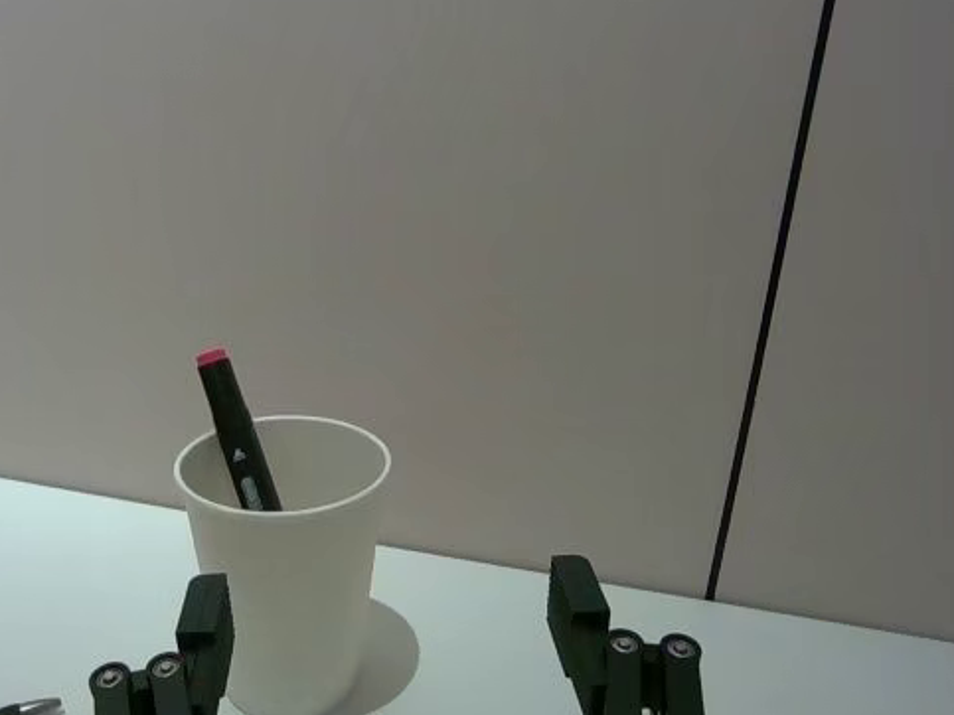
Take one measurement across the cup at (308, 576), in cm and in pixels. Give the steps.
Actual size ≈ 12.7 cm
Edges: (270, 417), (339, 699)
Apparent size = √((339 - 270)² + (699 - 417)²) = 290 px
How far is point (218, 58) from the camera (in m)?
0.384
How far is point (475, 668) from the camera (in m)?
0.367
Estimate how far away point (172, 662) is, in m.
0.145
